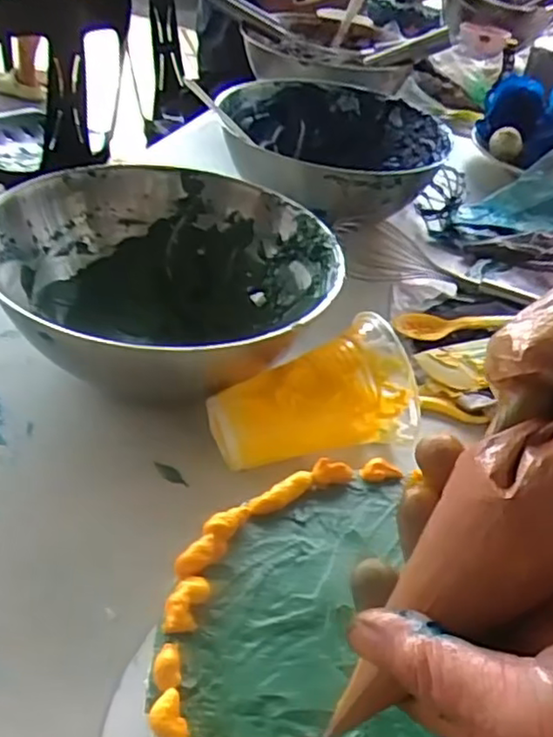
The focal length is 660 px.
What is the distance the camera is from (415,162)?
2.536 ft

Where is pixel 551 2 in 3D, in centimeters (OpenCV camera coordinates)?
(54.6, -72.4, 136.3)

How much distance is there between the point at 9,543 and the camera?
372 mm

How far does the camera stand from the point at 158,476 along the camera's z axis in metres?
0.422

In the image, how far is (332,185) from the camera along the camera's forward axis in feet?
2.046

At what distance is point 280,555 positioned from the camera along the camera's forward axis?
0.913 ft

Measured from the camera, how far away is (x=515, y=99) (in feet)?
2.906

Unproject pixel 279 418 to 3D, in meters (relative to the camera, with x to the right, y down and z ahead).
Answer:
(0.002, 0.031, 0.402)

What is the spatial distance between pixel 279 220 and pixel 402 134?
31.2 centimetres

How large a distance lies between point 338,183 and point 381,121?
22.1 centimetres

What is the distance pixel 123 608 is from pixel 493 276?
1.640 ft

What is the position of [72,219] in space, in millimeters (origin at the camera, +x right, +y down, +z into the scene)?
(-161, -117, 534)

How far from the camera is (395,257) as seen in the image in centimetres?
66.1

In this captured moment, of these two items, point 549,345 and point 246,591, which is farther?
point 246,591

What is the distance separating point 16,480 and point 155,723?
9.37 inches

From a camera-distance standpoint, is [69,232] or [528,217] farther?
[528,217]

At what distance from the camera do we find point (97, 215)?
549 mm

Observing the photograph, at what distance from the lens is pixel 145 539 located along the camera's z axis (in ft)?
1.250

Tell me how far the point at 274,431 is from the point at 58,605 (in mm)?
156

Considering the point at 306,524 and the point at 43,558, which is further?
the point at 43,558

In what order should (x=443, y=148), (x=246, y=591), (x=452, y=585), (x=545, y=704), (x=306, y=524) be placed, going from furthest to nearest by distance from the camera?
(x=443, y=148)
(x=306, y=524)
(x=246, y=591)
(x=452, y=585)
(x=545, y=704)

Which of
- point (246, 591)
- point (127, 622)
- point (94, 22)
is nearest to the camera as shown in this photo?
point (246, 591)

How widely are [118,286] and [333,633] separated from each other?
377 millimetres
